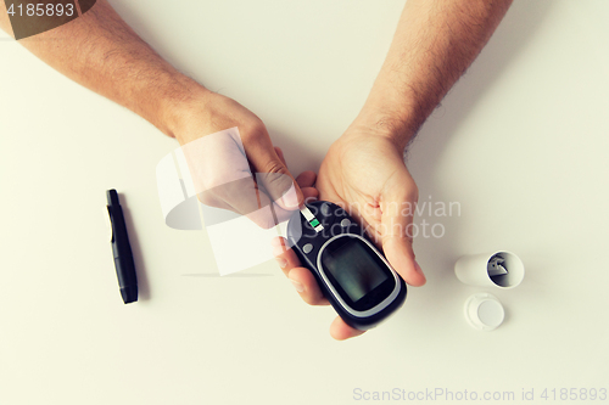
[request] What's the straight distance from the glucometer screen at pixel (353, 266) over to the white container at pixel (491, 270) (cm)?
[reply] 11.2 centimetres
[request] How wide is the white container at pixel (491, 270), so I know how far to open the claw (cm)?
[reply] 2.6 centimetres
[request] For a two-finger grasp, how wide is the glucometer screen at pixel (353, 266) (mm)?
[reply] 36 millimetres
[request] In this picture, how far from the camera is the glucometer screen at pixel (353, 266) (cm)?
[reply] 29.9 centimetres
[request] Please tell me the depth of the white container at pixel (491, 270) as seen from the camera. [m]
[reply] 0.311 metres
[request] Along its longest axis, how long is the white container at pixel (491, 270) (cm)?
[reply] 5.5 centimetres
